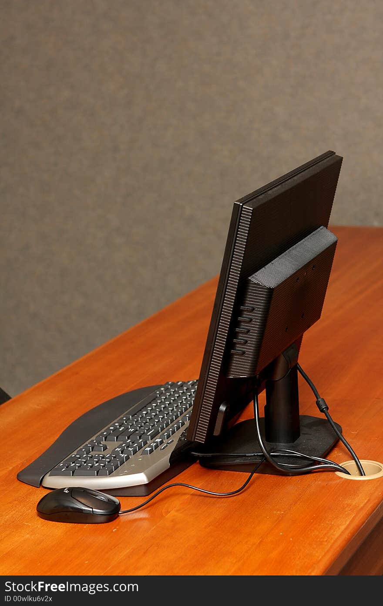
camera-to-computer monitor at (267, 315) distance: 1.4 m
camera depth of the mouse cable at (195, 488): 1.5 m
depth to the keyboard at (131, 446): 1.6 m
